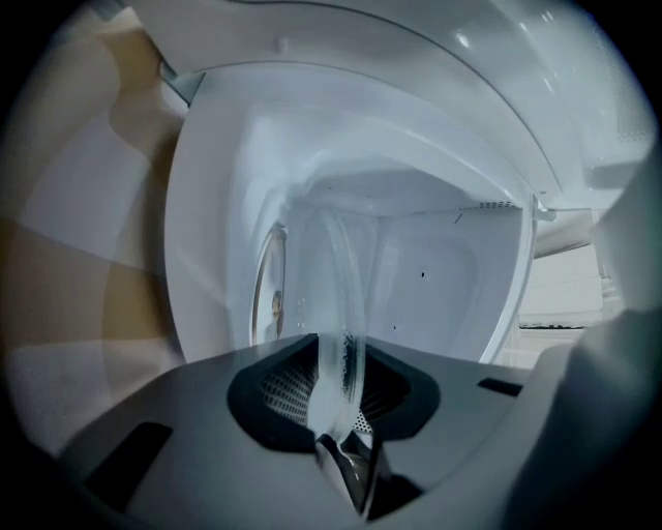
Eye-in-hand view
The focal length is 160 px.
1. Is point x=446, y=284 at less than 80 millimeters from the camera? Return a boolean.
False
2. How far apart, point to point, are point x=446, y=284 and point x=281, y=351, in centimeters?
17.5 centimeters
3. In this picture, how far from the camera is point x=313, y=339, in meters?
0.098 meters
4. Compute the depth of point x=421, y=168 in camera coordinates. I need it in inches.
2.9 inches
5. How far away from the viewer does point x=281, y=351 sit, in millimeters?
77 millimeters
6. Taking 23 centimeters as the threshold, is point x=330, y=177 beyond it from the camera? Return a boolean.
False
